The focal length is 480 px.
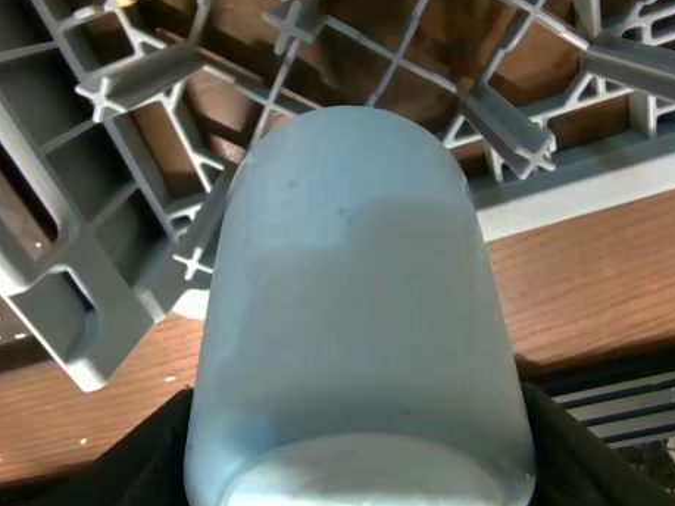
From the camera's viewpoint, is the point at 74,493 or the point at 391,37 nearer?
the point at 74,493

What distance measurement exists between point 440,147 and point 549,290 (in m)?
0.183

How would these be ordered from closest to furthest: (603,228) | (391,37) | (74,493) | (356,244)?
(74,493)
(356,244)
(391,37)
(603,228)

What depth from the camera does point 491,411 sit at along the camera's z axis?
0.075 m

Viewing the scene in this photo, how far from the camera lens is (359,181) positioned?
96 millimetres

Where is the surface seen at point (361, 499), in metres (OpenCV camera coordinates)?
(0.004, 0.037, 0.072)

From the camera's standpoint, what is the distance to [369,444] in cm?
6.7

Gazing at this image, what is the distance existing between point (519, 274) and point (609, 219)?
0.173 feet

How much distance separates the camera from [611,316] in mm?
274

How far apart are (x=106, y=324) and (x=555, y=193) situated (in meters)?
0.189

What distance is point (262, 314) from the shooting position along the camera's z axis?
0.266ft

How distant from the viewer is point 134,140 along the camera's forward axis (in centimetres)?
21.7

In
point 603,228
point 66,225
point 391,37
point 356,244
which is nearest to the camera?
point 356,244

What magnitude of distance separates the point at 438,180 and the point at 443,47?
0.125 meters

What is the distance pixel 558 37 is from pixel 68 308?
0.724ft

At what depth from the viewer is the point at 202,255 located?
151 mm

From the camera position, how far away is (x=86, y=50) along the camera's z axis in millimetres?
197

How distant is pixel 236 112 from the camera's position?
21.8 centimetres

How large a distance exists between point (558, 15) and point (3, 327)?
1.083ft

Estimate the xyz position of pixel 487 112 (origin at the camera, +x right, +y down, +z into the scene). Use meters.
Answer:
(0.052, -0.049, 0.165)

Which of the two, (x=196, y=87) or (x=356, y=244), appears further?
(x=196, y=87)

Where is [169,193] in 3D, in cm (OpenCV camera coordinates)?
(-8.2, -2.9, 23.6)

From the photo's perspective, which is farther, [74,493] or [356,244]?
[356,244]
